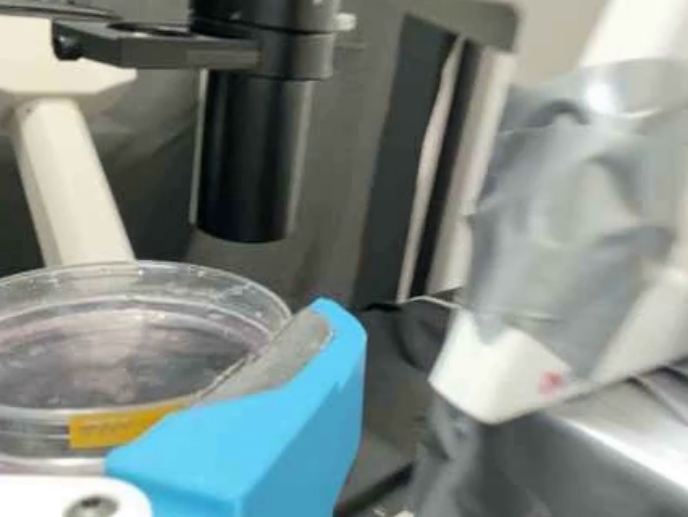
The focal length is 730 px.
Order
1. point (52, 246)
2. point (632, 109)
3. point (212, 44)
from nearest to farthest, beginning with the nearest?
point (632, 109) < point (212, 44) < point (52, 246)

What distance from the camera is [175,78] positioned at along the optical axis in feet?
2.57

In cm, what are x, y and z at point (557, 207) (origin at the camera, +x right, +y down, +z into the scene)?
(5.0, -1.2, 17.4)

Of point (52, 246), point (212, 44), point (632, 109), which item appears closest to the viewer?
point (632, 109)

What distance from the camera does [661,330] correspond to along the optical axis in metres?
0.21

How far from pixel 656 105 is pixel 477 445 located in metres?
0.10

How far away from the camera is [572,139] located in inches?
6.80

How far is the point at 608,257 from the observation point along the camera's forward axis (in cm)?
17.8

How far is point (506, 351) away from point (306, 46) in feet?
0.48

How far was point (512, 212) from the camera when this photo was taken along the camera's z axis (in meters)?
0.18

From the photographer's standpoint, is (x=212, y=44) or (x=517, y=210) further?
(x=212, y=44)

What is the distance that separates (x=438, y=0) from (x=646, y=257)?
9.5cm

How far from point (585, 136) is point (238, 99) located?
0.14 metres

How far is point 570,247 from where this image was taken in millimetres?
173

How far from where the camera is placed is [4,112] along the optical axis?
0.41 m

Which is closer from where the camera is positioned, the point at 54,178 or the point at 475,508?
the point at 475,508

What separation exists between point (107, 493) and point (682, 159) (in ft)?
0.53

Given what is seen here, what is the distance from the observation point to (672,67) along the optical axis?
16.7 centimetres

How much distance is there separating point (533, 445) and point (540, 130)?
81 millimetres

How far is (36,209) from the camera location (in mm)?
402

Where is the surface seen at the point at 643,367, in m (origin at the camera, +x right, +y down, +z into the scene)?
(0.085, 0.031, 0.212)

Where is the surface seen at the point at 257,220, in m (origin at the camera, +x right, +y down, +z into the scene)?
(-0.036, -0.016, 0.299)

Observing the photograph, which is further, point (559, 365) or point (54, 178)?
point (54, 178)
